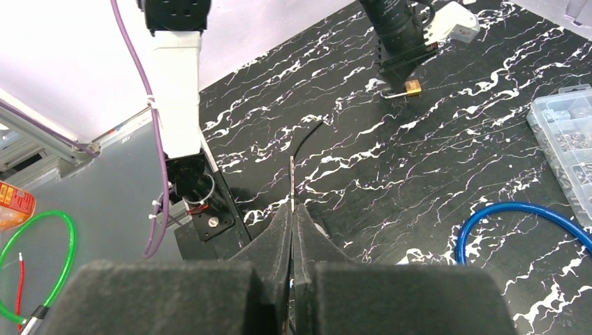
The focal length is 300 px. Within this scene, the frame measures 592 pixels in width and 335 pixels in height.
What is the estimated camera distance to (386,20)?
0.45m

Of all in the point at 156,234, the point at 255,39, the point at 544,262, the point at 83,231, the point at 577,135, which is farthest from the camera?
the point at 255,39

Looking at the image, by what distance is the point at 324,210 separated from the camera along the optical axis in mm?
510

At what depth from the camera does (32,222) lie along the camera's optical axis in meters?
0.66

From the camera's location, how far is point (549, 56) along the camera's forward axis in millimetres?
545

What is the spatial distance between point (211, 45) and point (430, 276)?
0.77m

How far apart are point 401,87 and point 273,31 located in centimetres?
35.7

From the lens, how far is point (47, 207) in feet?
2.21

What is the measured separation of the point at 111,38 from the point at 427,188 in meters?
0.67

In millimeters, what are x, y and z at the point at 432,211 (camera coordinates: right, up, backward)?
(210, -64, -466)

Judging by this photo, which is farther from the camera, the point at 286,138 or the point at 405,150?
the point at 286,138

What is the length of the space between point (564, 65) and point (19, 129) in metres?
1.04

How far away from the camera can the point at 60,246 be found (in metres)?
0.61

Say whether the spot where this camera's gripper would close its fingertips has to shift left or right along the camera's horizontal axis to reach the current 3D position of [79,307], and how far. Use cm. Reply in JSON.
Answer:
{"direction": "left", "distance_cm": 2.1}

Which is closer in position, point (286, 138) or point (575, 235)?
point (575, 235)

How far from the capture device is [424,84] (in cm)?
58.4

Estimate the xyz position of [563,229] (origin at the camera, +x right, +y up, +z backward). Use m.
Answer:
(0.366, -0.081, -0.411)

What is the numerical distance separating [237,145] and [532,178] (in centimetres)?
51.1

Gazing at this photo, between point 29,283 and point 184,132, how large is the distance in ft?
1.57

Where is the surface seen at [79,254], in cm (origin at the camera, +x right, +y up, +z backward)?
(-42.9, -16.5, -59.1)

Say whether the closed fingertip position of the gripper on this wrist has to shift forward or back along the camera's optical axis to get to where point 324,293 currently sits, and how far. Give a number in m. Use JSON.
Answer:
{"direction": "back", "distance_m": 0.114}

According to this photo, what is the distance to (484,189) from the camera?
463mm

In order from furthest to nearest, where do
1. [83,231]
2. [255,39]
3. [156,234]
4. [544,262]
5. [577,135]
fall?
[255,39], [83,231], [156,234], [577,135], [544,262]

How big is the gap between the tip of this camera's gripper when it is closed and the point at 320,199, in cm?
37.7

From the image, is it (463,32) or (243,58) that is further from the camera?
(243,58)

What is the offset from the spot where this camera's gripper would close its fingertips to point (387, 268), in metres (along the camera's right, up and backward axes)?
(0.012, 0.008, 0.116)

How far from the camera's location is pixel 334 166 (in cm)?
54.5
